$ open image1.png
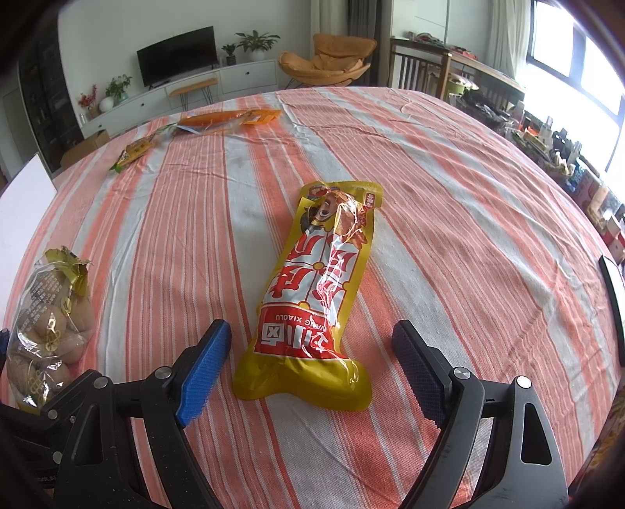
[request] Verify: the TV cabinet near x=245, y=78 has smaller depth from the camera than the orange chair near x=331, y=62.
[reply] no
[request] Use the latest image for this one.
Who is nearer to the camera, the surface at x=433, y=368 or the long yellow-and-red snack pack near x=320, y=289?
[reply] the surface at x=433, y=368
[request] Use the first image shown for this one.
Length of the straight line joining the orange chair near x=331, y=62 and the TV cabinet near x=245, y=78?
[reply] about 1007 mm
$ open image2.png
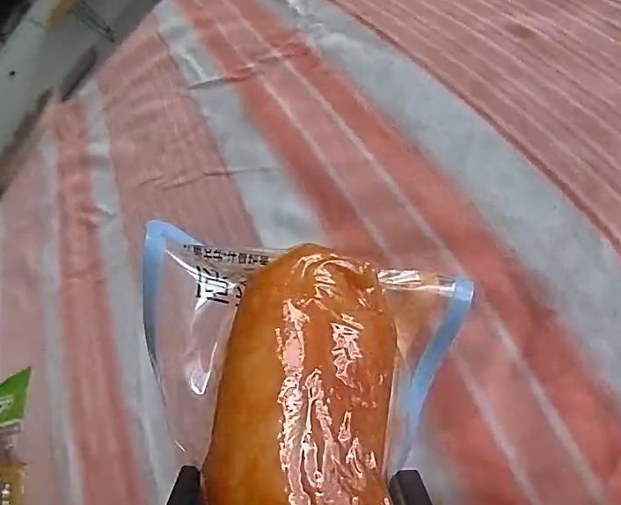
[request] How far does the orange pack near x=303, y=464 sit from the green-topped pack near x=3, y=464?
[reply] about 330 mm
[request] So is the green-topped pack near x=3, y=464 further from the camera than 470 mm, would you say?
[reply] no
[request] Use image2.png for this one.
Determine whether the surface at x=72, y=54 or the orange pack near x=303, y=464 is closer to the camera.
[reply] the orange pack near x=303, y=464
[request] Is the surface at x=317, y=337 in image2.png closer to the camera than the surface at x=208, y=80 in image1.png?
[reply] yes
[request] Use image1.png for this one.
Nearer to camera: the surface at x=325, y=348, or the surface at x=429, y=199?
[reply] the surface at x=325, y=348
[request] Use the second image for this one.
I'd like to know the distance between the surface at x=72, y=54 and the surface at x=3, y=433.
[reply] about 2643 mm
